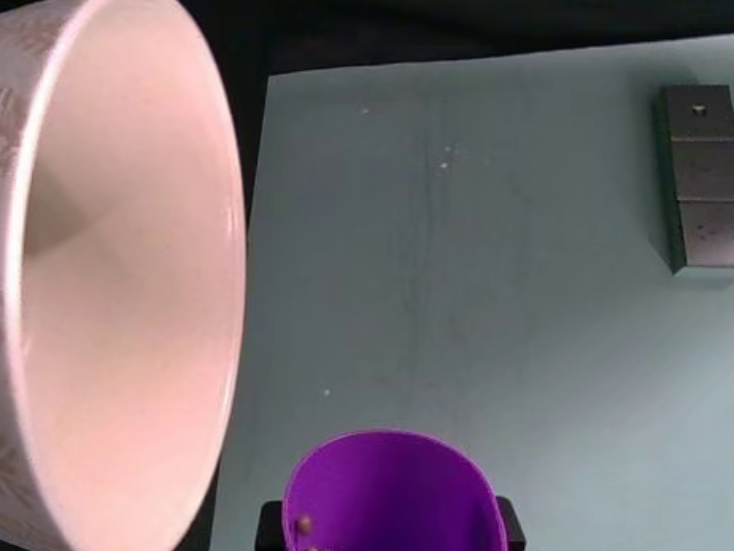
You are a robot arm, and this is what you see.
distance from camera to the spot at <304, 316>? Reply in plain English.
The distance from the camera to the spot at <304, 316> is 31.7 in.
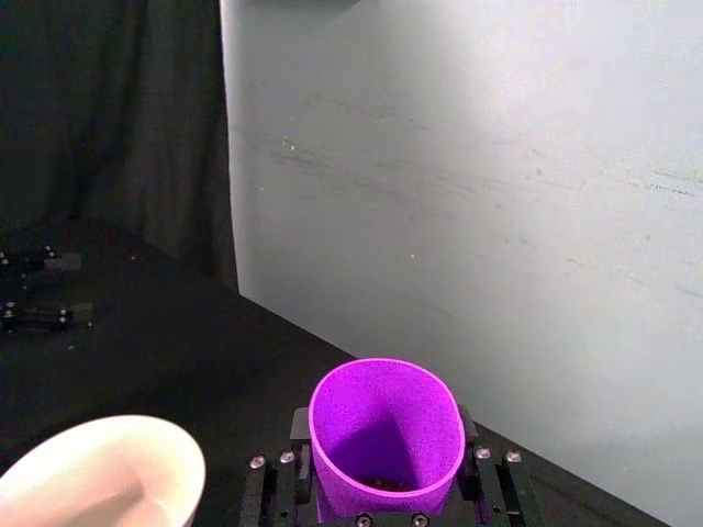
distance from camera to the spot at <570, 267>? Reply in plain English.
The distance from the camera to the spot at <570, 267> is 26.6 in.
